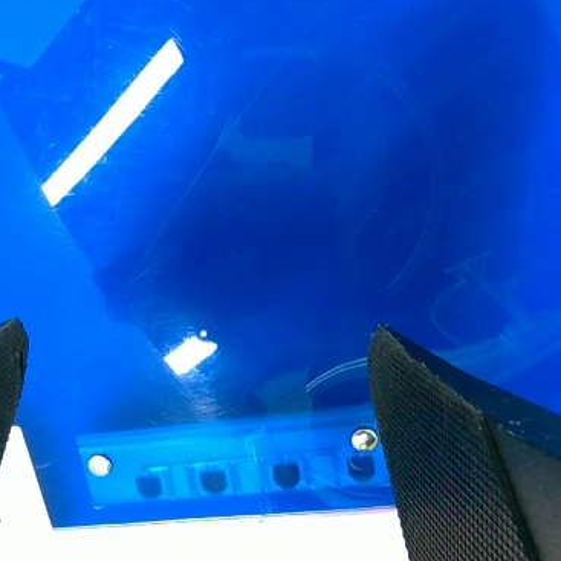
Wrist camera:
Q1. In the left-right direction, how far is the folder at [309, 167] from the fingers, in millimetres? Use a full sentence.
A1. In the left-right direction, the folder at [309, 167] is displaced from the claw by 31 millimetres right.

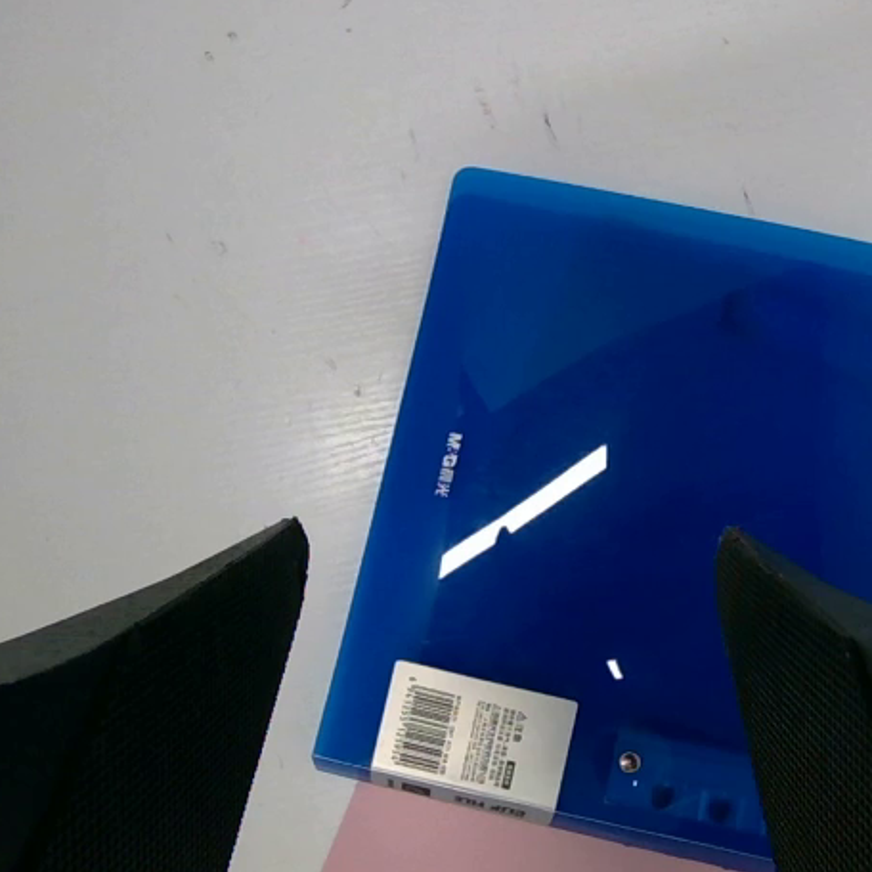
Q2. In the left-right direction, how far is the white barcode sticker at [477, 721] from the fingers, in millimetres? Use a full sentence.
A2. In the left-right direction, the white barcode sticker at [477, 721] is displaced from the claw by 16 millimetres left.

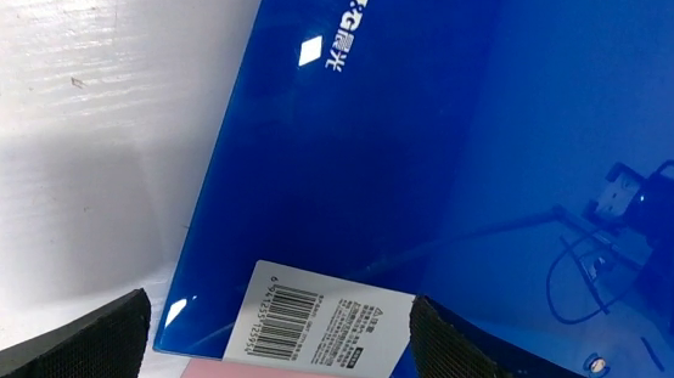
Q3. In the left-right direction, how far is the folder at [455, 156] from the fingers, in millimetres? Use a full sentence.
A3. In the left-right direction, the folder at [455, 156] is displaced from the claw by 61 millimetres right.

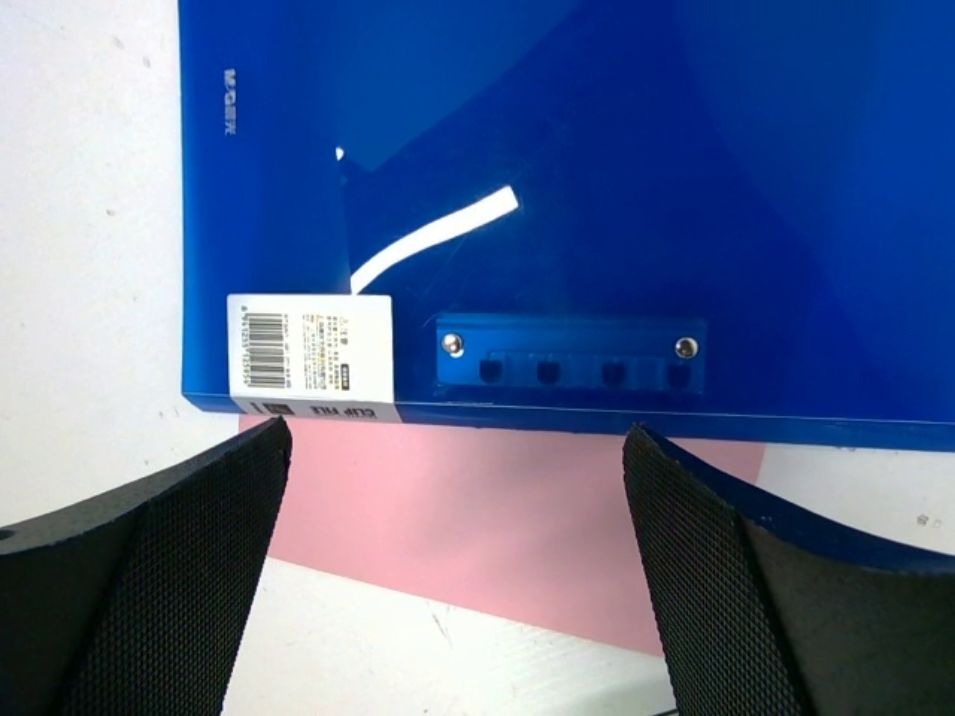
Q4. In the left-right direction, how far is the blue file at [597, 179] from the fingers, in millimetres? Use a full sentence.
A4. In the left-right direction, the blue file at [597, 179] is displaced from the claw by 49 millimetres right.

